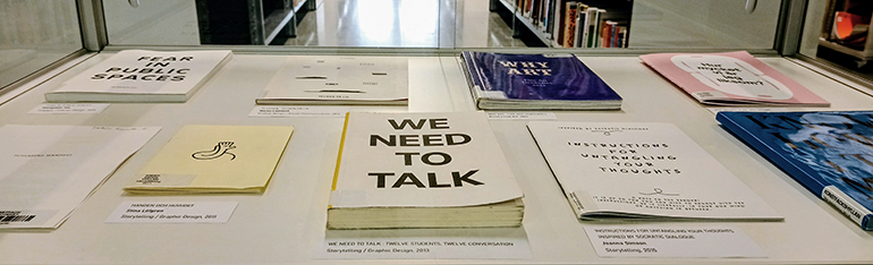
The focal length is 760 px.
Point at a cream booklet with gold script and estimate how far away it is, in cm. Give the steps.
Location: (214, 160)
Endpoints: (125, 188), (287, 143)
Size in the image = sqrt((287 - 125)^2 + (188 - 143)^2) = 168 px
Actual size ≈ 14.6 cm
Distance = focal length * actual size / size in the image = 760 * 14.6 / 168 = 66.0 cm
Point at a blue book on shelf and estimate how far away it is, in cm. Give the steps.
Location: (535, 83)
Endpoints: (466, 74), (620, 96)
Size in the image = sqrt((620 - 466)^2 + (96 - 74)^2) = 156 px
Actual size ≈ 18.6 cm
Distance = focal length * actual size / size in the image = 760 * 18.6 / 156 = 90.6 cm
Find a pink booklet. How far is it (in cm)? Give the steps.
Location: (730, 78)
Endpoints: (640, 58), (828, 103)
Size in the image = sqrt((828 - 640)^2 + (103 - 58)^2) = 193 px
Actual size ≈ 24.4 cm
Distance = focal length * actual size / size in the image = 760 * 24.4 / 193 = 96.1 cm
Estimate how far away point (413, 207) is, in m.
0.56
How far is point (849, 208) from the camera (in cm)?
59.0
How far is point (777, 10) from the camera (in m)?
1.11
